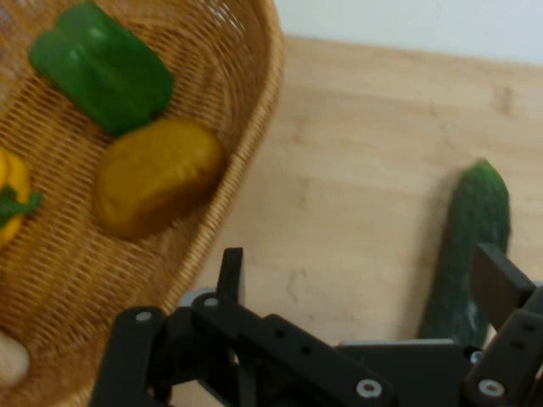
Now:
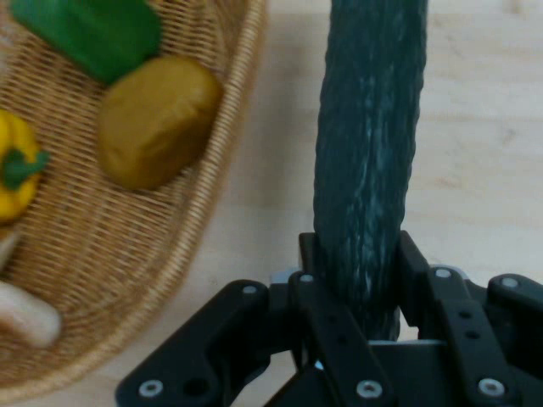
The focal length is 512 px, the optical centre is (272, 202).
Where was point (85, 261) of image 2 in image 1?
[60, 301]
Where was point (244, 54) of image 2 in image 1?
[254, 129]
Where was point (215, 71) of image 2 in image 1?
[219, 132]
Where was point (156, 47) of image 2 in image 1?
[163, 104]
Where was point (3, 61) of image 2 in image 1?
[5, 94]
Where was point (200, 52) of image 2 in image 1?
[206, 112]
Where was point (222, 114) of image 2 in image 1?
[225, 182]
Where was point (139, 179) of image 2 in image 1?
[131, 230]
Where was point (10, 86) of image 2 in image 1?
[9, 119]
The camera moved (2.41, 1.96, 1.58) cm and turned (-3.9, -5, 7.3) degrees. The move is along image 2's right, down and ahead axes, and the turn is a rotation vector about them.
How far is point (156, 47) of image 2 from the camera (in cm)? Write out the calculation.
Match in image 1: (163, 104)
Lens distortion: small
With the camera's turn undone = (163, 104) rotated by (3.9, 5, -7.3) degrees = (194, 81)
Parallax in x = 194 − 156 = 38 px
Pixels from centre = 194 − 272 = -78 px
Depth = (focal length × move right − pixels from centre × move ahead) / parallax = (512 × 2.41 − (-78) × 1.58) / 38 = (1233.92 − (-123.24)) / 38 = 1357.16 / 38 = 35.7 cm
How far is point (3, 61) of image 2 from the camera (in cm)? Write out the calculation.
Match in image 1: (5, 94)
Lens distortion: small
With the camera's turn undone = (5, 94) rotated by (3.9, 5, -7.3) degrees = (43, 94)
Parallax in x = 43 − 3 = 40 px
Pixels from centre = 43 − 272 = -229 px
Depth = (focal length × move right − pixels from centre × move ahead) / parallax = (512 × 2.41 − (-229) × 1.58) / 40 = (1233.92 − (-361.82)) / 40 = 1595.74 / 40 = 39.9 cm
